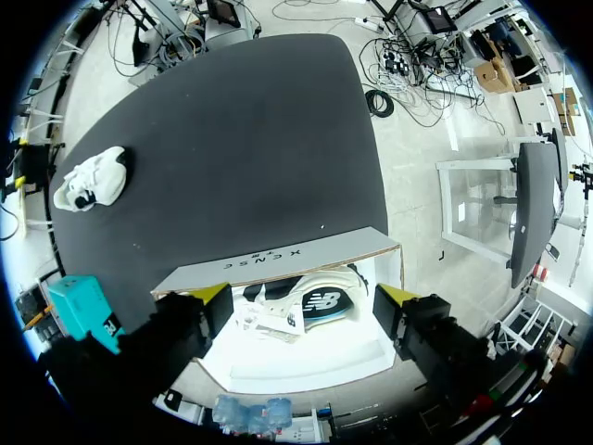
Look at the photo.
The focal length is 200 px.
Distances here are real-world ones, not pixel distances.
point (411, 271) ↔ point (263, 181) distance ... 1.343 m
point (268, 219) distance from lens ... 0.315 m
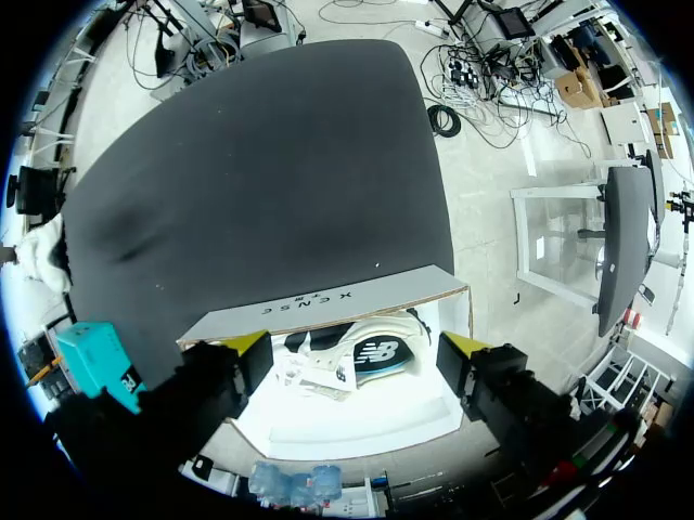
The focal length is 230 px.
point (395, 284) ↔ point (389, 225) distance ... 0.082 m
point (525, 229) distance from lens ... 1.068 m
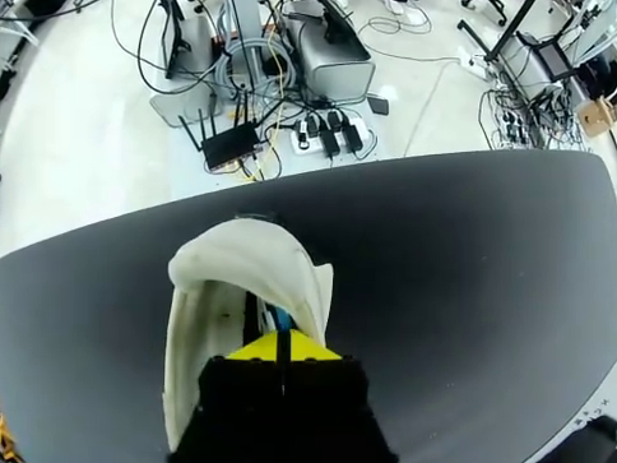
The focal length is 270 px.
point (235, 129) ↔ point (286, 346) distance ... 0.925 m
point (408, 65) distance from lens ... 1.137 m
